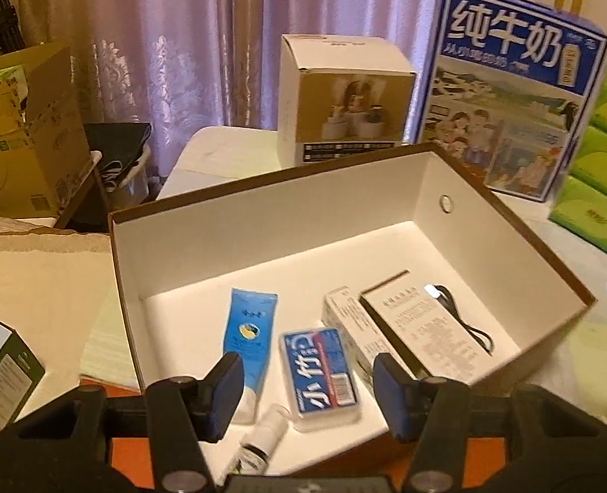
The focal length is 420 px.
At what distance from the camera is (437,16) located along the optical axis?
434 millimetres

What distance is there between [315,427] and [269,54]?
51.52 inches

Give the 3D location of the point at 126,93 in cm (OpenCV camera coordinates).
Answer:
(-70.3, -61.1, 149.9)

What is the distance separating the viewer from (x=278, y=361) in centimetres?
37.3

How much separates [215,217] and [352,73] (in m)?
0.204

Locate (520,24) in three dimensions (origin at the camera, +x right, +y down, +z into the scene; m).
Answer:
(0.259, -0.269, 0.408)

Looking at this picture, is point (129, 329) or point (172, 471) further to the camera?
point (129, 329)

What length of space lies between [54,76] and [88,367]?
853mm

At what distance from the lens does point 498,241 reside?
0.389m

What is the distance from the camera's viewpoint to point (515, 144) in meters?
0.520

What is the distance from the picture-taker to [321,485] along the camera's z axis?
0.195 ft

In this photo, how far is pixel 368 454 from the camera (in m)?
0.237

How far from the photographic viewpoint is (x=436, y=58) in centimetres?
47.1

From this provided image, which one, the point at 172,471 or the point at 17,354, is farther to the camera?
the point at 17,354

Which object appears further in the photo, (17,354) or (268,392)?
(17,354)

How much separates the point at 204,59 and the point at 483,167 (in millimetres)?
1171

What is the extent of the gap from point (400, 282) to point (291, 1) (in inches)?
45.13

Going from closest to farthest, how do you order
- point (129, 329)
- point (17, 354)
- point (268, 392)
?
point (129, 329) < point (268, 392) < point (17, 354)

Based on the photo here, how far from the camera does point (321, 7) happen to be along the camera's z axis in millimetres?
1247

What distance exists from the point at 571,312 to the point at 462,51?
334 mm

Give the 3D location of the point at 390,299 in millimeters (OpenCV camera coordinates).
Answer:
(81, 49, 384)

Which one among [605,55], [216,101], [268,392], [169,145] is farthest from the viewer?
[169,145]

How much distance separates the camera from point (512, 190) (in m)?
0.570
